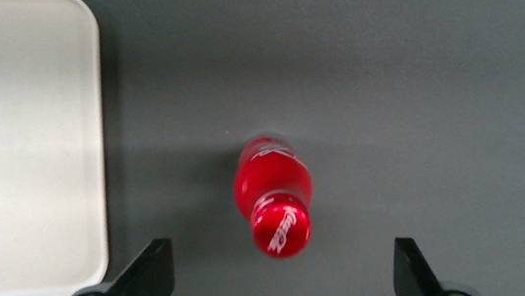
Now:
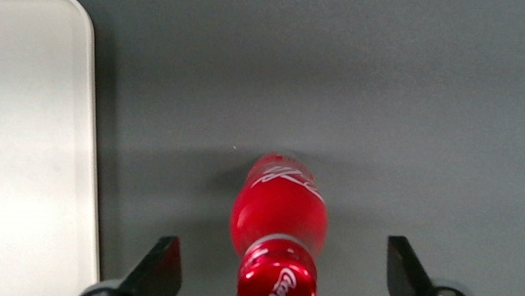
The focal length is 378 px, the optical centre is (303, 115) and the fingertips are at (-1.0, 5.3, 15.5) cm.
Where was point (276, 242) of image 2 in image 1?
[278, 194]
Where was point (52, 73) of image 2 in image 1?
[60, 67]
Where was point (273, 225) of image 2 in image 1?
[272, 186]
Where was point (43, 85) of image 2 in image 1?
[52, 77]
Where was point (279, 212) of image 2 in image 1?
[276, 177]
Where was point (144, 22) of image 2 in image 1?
[145, 22]
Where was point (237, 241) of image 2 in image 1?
[241, 203]
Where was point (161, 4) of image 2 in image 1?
[159, 5]
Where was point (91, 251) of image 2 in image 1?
[99, 243]
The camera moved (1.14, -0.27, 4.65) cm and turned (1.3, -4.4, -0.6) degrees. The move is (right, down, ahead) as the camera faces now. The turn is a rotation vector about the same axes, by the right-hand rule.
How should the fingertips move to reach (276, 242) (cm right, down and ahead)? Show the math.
Match in image 1: (278, 194)
Lens distortion: small
With the camera's turn undone = (278, 194) rotated by (-1.3, 4.4, 0.6) degrees = (306, 203)
Shift in y = 203 - 242 = -39 px
Pixels from centre = 203 - 115 = 88 px
Depth = (focal length · move down - pixels from centre · move ahead) / shift = (378 · (-0.27) - 88 · 4.65) / (-39) = (-102.06 - 409.2) / (-39) = -511.26 / (-39) = 13.1 cm
Right of the camera = (x - centre x) · depth / focal length = (276 - 303) · 13.1 / 378 = -0.9 cm
Down from the camera = (y - centre y) · depth / focal length = (242 - 115) · 13.1 / 378 = 4.4 cm
From the fingertips = (right, down, depth) - fingertips = (-0.9, 4.4, 13.1) - (-1.0, 5.3, 15.5) = (0.1, -0.9, -2.4) cm
Would closing now pinch that exact spot? maybe
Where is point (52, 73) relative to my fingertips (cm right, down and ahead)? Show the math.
Match in image 1: (60, 67)
Lens distortion: small
With the camera's turn undone = (60, 67) rotated by (-1.3, 4.4, 0.6) degrees = (100, 75)
Shift in x = 100 - 52 = 48 px
Pixels from centre = 100 - 303 = -203 px
Depth = (focal length · move right - pixels from centre · move ahead) / shift = (378 · 1.14 - (-203) · 4.65) / 48 = (430.92 - (-943.95)) / 48 = 1374.87 / 48 = 28.6 cm
Right of the camera ≈ -19.3 cm
Down from the camera ≈ -3.2 cm
From the fingertips = (right, down, depth) - fingertips = (-19.3, -3.2, 28.6) - (-1.0, 5.3, 15.5) = (-18.3, -8.5, 13.1) cm
Would closing now pinch that exact spot? no
